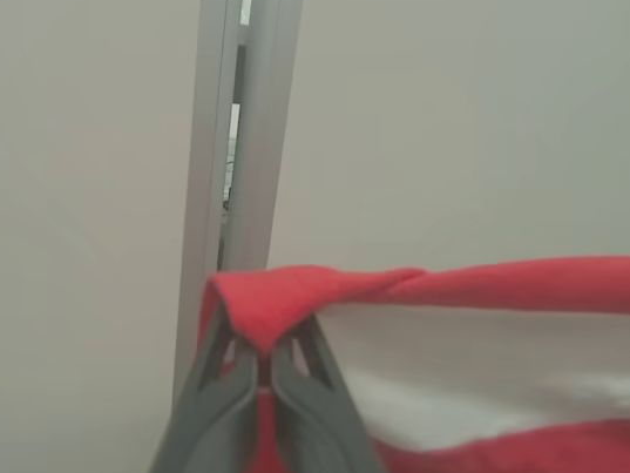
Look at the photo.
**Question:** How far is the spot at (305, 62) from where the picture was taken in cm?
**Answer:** 45.8cm

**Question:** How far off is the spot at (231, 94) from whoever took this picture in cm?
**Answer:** 44.1cm

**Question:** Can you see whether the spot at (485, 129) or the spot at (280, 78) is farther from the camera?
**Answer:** The spot at (485, 129)

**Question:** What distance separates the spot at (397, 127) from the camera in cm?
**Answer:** 51.2cm

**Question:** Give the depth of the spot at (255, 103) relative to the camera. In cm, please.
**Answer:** 45.0cm

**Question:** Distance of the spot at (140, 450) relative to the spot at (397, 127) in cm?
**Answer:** 36.1cm

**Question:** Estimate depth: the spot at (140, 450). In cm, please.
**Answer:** 48.9cm

